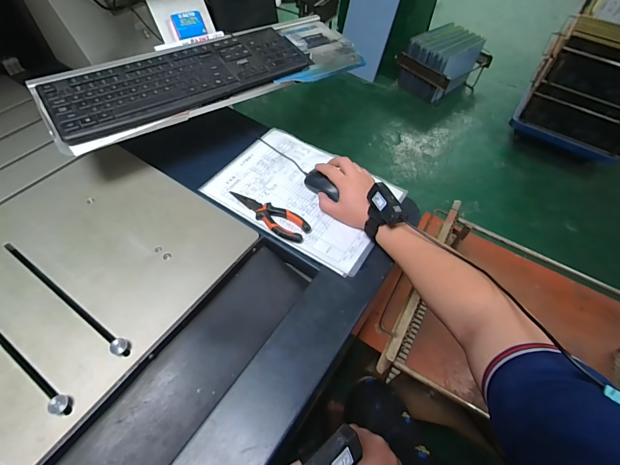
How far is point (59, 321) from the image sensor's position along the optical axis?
0.43m

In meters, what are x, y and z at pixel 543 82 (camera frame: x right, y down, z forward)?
(1.239, -0.797, 1.747)

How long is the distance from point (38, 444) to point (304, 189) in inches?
19.07

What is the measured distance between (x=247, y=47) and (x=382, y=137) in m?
1.59

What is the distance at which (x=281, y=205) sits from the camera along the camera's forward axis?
57.7cm

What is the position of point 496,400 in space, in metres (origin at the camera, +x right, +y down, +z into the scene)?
(0.168, 0.151, 0.297)

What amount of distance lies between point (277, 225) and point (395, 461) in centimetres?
35.4

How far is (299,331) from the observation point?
1.480ft

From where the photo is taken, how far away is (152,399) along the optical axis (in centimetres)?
41.0

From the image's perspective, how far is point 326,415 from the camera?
1099mm

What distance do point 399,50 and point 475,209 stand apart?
4.368 ft

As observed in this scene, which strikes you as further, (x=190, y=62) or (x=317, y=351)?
(x=190, y=62)

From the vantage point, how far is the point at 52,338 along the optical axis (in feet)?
1.37

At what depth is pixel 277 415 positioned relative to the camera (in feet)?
1.29

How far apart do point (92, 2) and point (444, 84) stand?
206.5 centimetres

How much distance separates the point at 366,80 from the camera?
8.005ft

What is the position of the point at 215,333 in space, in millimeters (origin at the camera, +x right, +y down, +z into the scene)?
(-133, 142, 463)

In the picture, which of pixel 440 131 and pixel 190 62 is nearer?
pixel 190 62

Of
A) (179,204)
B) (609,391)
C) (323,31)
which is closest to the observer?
(609,391)

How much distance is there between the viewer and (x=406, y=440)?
2.057 feet

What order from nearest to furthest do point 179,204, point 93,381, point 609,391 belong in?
point 609,391
point 93,381
point 179,204

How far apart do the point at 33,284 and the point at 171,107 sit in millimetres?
329

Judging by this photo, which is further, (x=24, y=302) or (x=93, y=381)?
(x=24, y=302)
